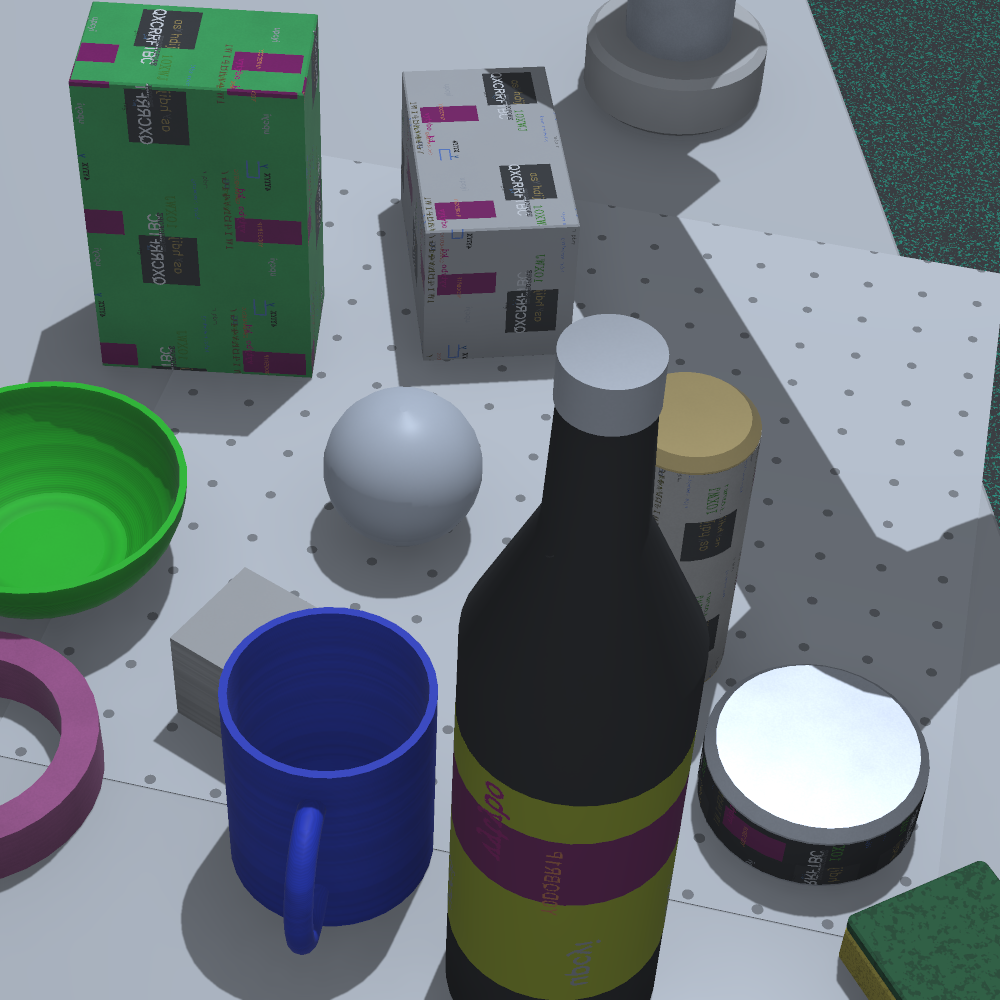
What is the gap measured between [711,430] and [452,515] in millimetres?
147

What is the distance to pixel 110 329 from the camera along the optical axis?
3.288ft

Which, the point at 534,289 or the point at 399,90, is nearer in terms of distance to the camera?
the point at 534,289

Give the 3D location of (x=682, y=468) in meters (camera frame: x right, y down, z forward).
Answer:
(0.066, -0.011, 0.803)

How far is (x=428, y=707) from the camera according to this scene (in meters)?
0.775

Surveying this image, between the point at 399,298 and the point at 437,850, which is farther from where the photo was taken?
the point at 399,298

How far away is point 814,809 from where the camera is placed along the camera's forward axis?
0.819 metres

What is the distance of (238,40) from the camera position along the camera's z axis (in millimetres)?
929

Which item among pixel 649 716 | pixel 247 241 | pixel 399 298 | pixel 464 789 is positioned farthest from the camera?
pixel 399 298

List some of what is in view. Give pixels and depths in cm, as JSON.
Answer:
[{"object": "mug", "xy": [329, 721], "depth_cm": 84.8}, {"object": "box", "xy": [202, 186], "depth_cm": 94.2}]

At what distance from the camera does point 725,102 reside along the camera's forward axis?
1145 millimetres

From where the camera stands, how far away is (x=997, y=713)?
0.899 meters

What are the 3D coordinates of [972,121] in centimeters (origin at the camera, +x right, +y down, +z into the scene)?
(53.4, -42.8, 252.9)

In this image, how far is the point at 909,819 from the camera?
828 millimetres

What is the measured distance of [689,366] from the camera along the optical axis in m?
1.035

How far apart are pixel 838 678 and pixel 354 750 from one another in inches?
7.43

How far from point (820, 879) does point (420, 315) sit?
0.339 m

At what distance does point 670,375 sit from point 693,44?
358mm
